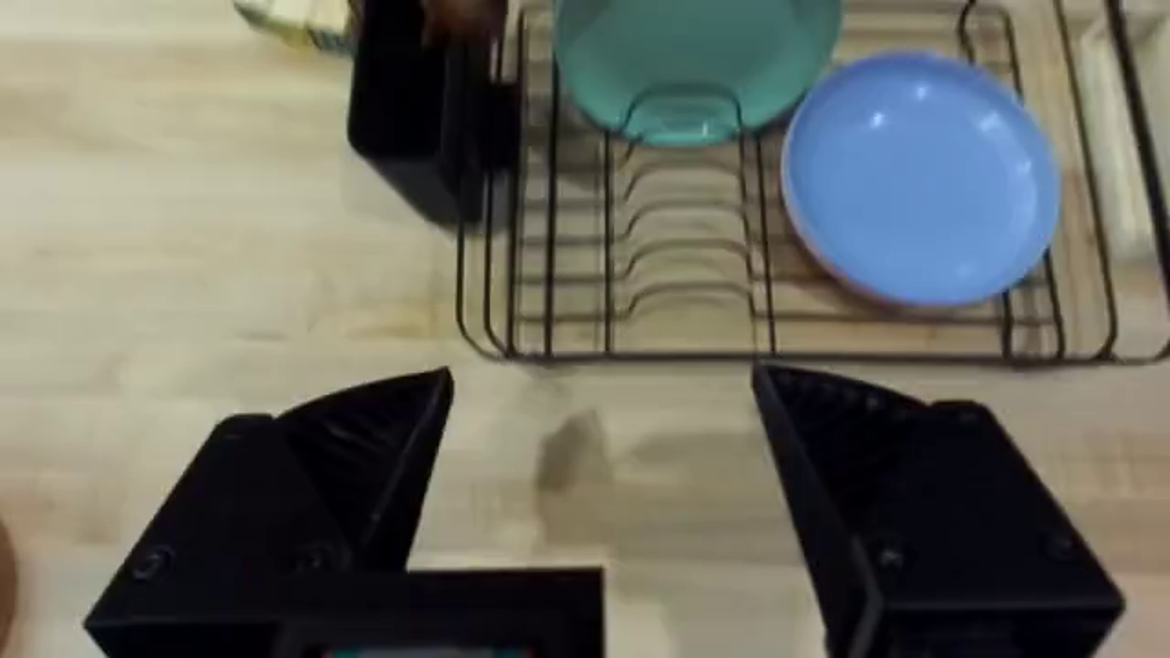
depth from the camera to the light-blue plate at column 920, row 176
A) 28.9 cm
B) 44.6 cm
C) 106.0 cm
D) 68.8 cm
B

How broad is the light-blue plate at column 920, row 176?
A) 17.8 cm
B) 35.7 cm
A

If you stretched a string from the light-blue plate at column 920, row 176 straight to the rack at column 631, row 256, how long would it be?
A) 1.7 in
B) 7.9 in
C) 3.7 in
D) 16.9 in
B

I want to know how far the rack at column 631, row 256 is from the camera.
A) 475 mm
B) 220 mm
A

